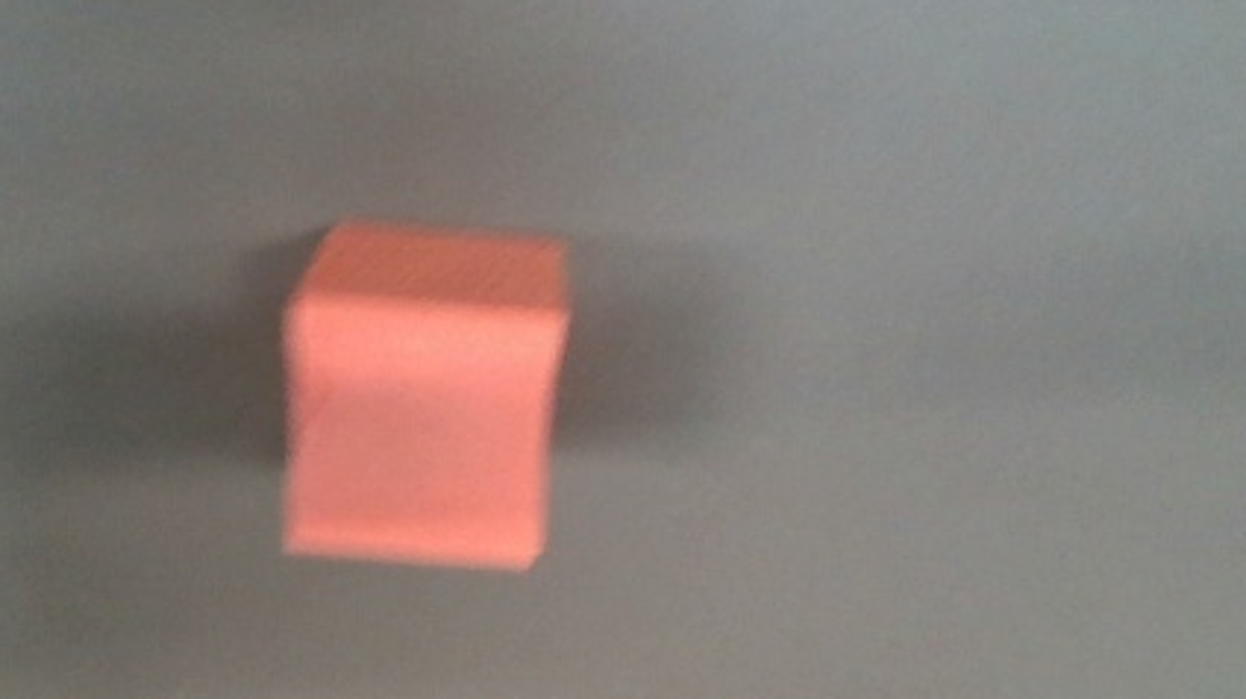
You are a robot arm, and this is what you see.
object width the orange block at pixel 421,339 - 0.061 m
